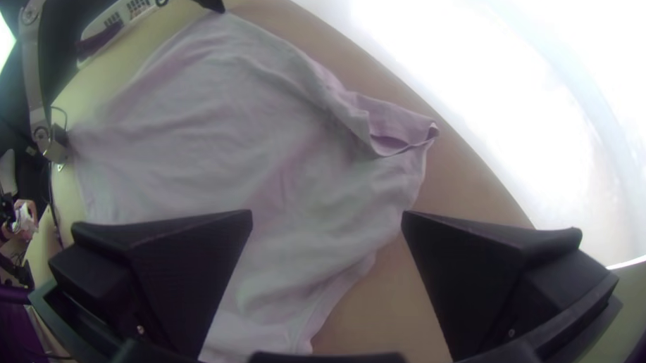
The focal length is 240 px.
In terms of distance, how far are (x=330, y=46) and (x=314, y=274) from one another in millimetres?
391

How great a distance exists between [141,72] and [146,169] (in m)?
0.25

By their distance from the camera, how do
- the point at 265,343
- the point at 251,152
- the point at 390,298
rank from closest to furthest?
1. the point at 265,343
2. the point at 390,298
3. the point at 251,152

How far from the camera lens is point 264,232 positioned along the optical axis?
0.31 meters

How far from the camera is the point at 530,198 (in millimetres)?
382

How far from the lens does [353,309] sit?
288mm

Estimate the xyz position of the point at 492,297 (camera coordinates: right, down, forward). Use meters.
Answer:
(0.046, 0.034, 0.049)

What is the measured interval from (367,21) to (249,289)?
0.59 m

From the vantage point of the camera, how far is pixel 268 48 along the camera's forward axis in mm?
400

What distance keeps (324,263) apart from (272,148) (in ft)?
0.58

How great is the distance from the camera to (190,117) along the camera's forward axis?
1.150 feet

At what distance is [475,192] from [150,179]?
0.52m

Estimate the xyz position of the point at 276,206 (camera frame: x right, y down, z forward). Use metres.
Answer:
(-0.062, 0.034, 0.321)

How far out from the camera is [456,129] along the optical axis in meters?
0.41

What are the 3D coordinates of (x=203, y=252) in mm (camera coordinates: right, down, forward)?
(-39, 24, 70)

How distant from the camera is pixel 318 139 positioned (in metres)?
0.35

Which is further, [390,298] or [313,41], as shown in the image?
[313,41]

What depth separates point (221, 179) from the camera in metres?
0.32

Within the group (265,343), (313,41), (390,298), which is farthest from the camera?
(313,41)

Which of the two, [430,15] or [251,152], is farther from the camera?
[430,15]

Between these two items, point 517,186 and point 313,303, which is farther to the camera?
point 517,186

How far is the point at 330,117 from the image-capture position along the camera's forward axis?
1.192 ft

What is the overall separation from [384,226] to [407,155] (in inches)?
4.51
